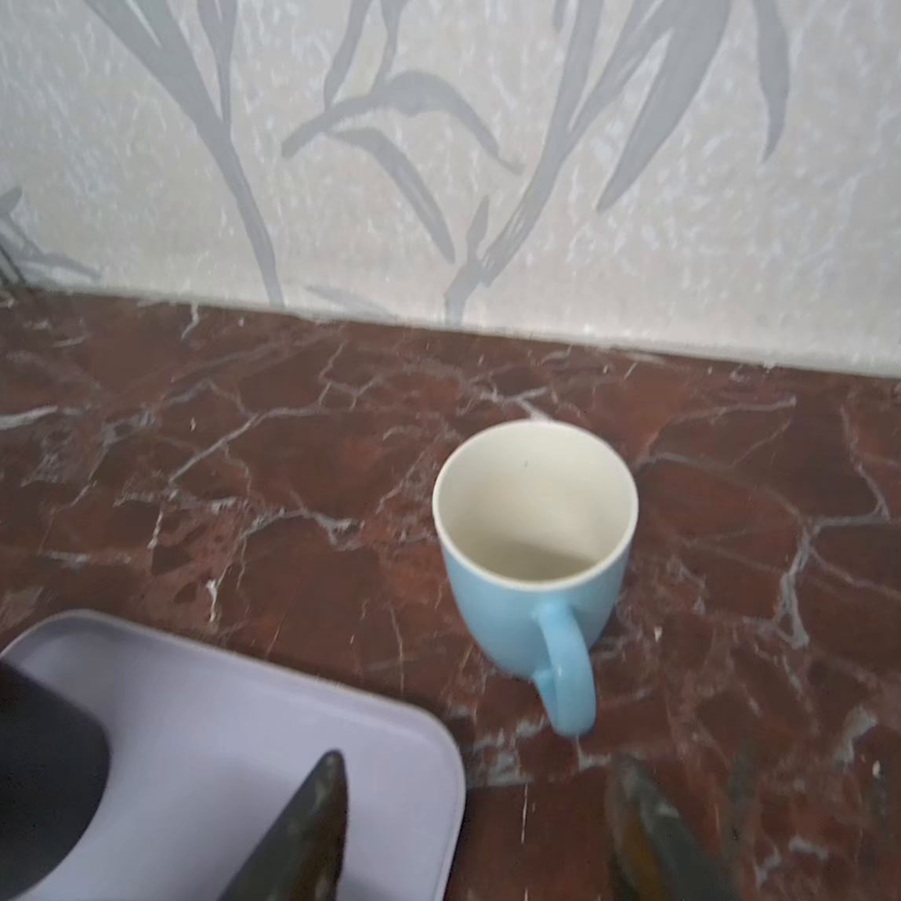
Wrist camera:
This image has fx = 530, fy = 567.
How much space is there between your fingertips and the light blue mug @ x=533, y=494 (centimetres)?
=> 16.8 centimetres
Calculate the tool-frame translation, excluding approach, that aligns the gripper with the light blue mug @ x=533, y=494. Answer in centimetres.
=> 2.8 centimetres right / 3.4 centimetres down
